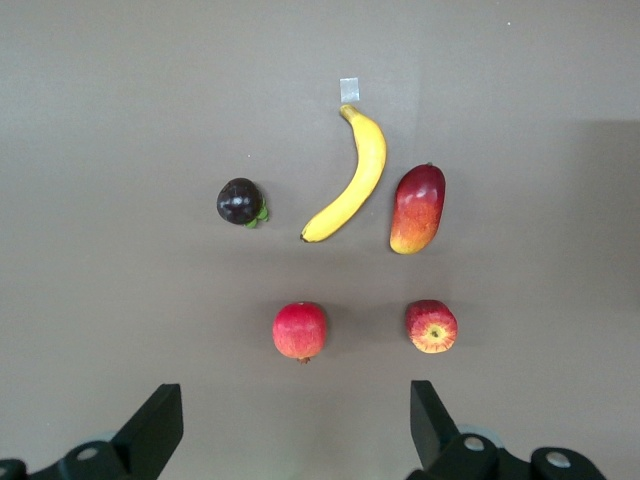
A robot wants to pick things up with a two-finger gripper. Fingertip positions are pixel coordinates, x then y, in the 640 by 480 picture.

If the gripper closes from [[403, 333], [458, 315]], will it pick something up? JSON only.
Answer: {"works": true}

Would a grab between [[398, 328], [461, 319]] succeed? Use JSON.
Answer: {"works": true}

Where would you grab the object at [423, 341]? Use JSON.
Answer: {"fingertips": [[402, 336], [458, 310]]}

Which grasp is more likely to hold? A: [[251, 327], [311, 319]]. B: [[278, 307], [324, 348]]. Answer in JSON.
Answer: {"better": "B", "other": "finger_hits_object"}

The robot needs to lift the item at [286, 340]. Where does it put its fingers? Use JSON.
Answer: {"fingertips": [[269, 319], [330, 336]]}

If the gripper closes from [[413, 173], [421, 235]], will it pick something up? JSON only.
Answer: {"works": false, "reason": "too_narrow"}

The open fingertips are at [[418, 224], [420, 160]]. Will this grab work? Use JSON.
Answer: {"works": false, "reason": "finger_hits_object"}

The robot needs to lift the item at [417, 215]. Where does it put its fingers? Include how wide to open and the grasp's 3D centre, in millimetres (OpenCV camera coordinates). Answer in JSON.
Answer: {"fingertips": [[385, 205], [447, 211]], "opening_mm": 82, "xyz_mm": [124, -48, 515]}

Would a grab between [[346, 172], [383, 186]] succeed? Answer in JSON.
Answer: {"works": true}

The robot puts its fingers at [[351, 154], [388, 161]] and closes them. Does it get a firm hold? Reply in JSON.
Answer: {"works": true}

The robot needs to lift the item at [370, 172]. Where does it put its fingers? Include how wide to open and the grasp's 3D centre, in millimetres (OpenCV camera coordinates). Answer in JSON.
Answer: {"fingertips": [[340, 179], [380, 192]], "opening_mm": 57, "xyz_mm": [52, -80, 530]}

